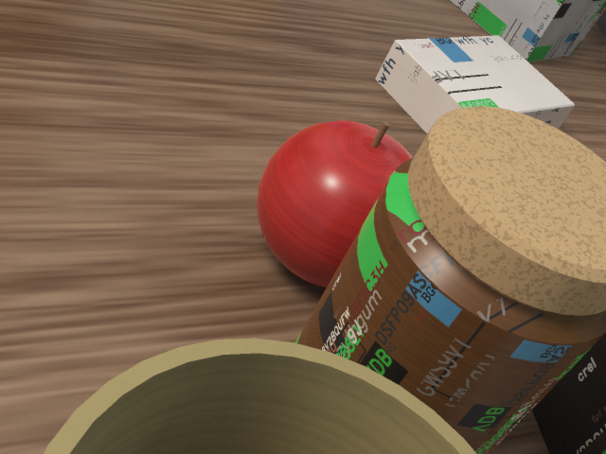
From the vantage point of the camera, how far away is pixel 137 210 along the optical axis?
0.314 metres

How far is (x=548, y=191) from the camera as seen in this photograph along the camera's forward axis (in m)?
0.191

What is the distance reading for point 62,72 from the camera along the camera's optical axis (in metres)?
0.358

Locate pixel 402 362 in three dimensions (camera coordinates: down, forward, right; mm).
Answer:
(33, 198, 24)

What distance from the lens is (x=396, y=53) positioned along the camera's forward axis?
439mm

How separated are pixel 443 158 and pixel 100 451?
0.329 feet

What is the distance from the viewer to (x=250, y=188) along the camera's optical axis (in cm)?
34.8

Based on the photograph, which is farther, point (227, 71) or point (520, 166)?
point (227, 71)

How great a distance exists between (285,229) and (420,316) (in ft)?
0.353

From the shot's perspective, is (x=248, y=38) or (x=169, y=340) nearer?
(x=169, y=340)

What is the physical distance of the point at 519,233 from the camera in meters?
0.174

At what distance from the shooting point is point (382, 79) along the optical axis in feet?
1.477

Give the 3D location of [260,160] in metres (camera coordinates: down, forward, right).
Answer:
(-0.030, 0.365, -0.019)

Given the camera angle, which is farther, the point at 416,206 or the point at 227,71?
the point at 227,71

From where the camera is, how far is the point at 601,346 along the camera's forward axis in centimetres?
28.4

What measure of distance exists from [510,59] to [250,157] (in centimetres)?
19.2

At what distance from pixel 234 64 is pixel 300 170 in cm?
14.5
